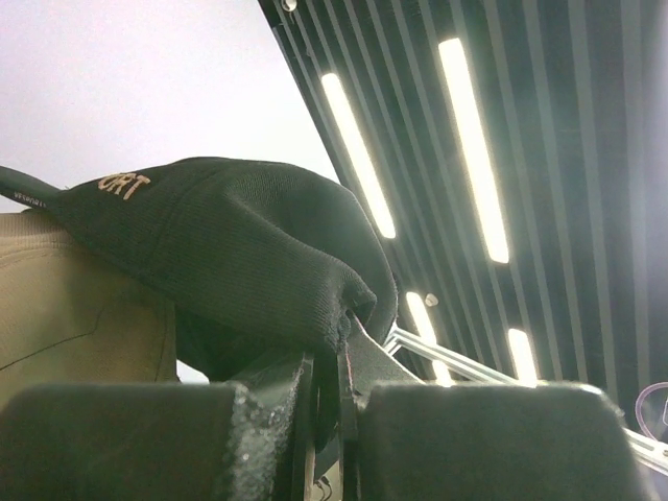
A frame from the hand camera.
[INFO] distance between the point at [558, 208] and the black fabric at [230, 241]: 2.41 m
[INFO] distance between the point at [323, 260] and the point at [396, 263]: 3.62 m
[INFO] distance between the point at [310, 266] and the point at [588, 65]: 1.92 m
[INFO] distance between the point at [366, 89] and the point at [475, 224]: 1.13 m
